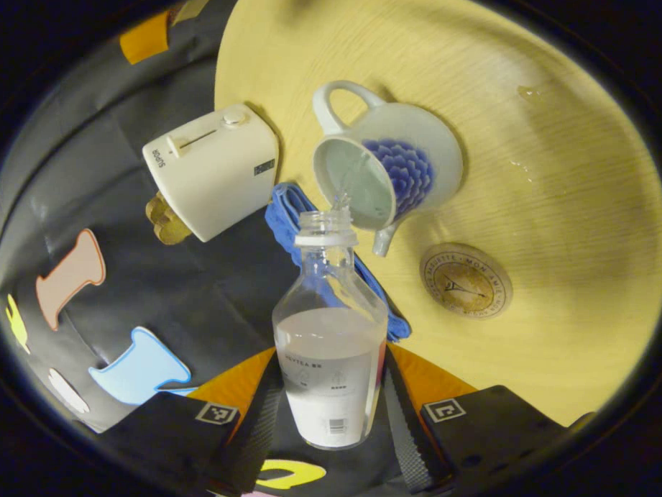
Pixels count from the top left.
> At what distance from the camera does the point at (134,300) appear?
31.1 cm.
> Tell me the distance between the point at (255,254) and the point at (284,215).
14.0 cm.
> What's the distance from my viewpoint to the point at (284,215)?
33.3 cm.
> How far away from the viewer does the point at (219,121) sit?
22.7 cm.
